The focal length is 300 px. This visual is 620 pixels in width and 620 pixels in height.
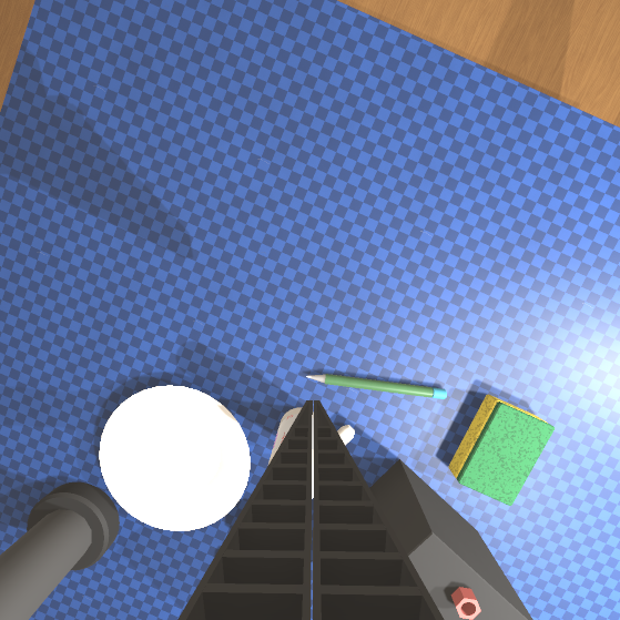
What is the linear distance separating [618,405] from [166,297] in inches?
18.70

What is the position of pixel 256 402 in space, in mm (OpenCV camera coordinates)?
(-56, 97, 320)

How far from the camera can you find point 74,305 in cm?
31.8

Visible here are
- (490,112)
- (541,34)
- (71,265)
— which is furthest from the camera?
(541,34)

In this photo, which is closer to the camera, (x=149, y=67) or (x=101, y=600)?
(x=149, y=67)

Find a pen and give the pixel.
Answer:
[380,386]

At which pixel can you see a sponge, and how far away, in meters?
(500,449), 0.289 meters

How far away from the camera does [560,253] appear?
0.295 meters

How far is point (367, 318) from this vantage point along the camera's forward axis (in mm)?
308

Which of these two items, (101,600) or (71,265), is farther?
(101,600)

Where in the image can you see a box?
(445,548)

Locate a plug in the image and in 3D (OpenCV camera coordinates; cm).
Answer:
[346, 434], at (3.8, 12.7, 31.0)

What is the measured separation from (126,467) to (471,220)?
0.437 m

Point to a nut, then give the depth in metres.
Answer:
(466,602), 0.230 metres

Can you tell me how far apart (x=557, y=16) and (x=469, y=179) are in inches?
43.21

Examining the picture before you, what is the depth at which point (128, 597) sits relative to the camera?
34.8 centimetres

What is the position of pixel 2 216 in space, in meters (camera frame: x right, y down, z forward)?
(-0.316, -0.096, 0.312)

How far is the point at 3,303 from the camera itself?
12.61 inches

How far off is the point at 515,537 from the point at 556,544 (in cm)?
4.4

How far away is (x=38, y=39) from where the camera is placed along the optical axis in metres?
0.294

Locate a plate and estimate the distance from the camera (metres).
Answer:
(174,458), 0.326 metres

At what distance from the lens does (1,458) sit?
0.337m

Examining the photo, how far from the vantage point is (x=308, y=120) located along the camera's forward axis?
0.292 meters
